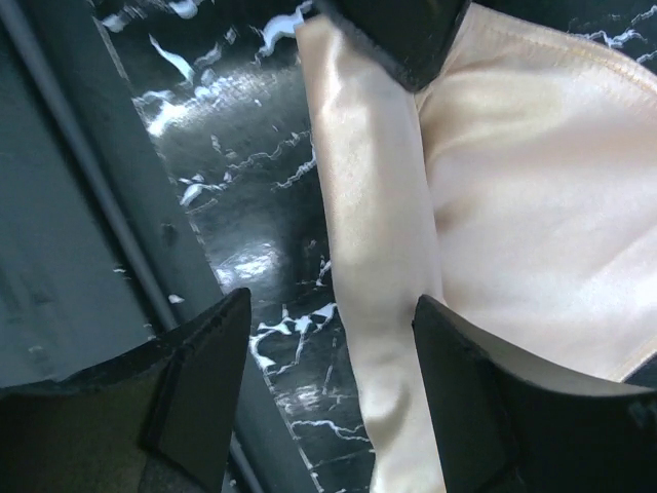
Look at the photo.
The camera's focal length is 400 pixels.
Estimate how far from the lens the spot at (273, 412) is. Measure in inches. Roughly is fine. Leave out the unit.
8
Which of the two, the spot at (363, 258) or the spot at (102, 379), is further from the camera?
spot at (363, 258)
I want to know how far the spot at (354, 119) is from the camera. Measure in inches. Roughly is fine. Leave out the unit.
6
